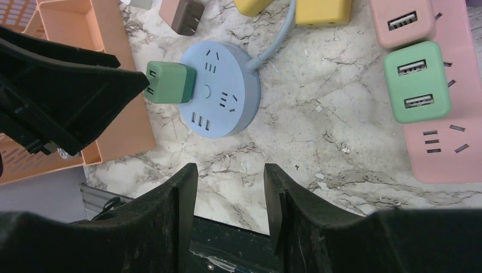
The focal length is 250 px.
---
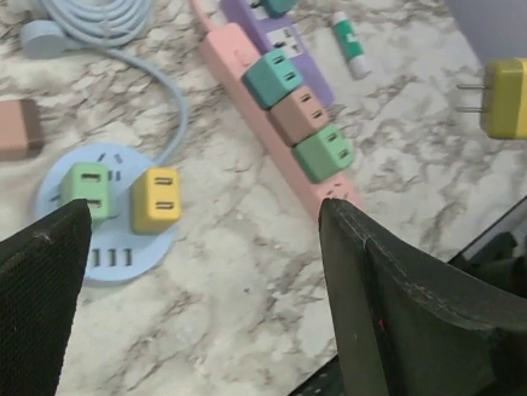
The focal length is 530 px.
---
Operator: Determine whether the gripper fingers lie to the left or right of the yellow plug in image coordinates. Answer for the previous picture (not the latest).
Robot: left
